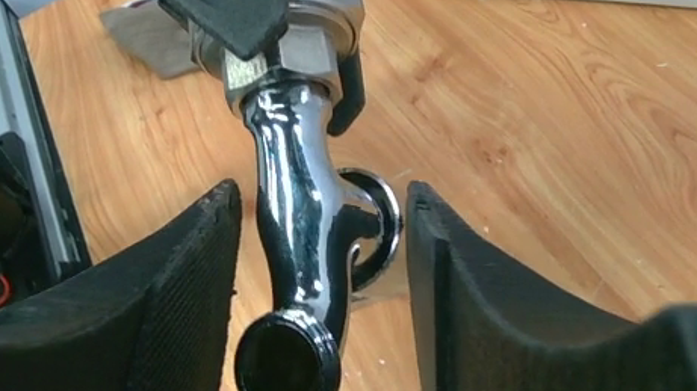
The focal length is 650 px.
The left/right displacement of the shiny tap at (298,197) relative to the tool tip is 0.4 cm to the left.
